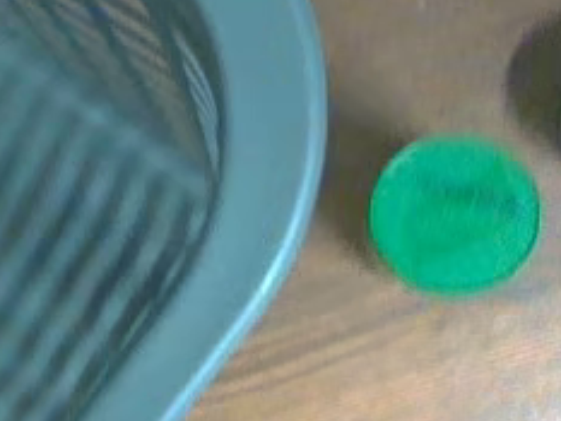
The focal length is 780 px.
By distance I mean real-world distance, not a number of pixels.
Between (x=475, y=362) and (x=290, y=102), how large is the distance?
0.972ft

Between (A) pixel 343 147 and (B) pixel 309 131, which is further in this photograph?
(A) pixel 343 147

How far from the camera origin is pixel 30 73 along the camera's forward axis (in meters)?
0.42

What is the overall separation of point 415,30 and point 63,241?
0.22 meters

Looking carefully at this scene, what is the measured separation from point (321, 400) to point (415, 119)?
154mm

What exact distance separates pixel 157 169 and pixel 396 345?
151 mm

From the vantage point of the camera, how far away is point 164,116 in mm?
396

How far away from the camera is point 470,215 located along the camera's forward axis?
340mm

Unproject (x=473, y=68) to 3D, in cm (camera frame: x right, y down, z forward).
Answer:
(9.5, -7.3, 43.1)

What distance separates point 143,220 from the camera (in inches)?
16.02

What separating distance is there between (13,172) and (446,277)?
0.23m

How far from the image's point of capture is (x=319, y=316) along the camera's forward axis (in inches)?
16.65

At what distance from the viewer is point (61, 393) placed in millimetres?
400

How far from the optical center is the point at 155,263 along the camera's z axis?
0.40 metres

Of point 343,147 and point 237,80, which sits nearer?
point 237,80

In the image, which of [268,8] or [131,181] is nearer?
[268,8]

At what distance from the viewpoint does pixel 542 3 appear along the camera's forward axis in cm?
43.2

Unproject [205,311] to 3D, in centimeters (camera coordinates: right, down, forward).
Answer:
(-1.4, 1.9, 14.5)

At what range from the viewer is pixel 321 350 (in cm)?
42.1

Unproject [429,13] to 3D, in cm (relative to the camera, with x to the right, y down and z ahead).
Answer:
(7.5, -10.4, 43.5)

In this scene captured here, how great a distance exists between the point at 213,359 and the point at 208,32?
0.210ft
